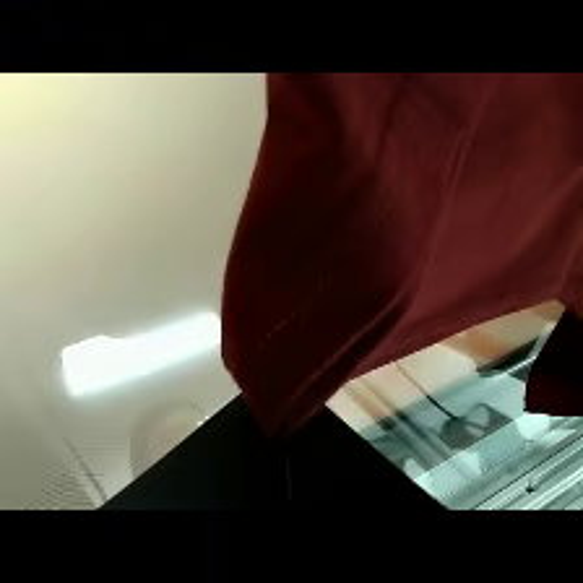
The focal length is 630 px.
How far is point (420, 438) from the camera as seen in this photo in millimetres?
362

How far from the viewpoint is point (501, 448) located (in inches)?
16.33

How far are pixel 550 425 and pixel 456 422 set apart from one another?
104 millimetres

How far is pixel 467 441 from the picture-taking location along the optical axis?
38.7 centimetres

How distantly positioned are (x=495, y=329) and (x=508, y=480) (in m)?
0.156

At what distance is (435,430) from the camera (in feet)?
1.204

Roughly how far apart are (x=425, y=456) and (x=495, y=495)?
0.347ft

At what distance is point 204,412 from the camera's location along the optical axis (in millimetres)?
233

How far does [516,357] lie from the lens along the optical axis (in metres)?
0.382

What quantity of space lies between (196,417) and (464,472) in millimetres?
238

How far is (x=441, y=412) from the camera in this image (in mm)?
362

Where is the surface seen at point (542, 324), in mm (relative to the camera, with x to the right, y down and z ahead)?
(163, 14, 376)

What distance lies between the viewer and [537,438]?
43.6cm

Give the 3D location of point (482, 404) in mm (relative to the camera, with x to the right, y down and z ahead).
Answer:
(129, 63, 381)

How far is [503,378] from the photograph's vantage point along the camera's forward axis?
38.2cm

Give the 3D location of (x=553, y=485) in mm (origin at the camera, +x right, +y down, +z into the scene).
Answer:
(220, 144, 490)
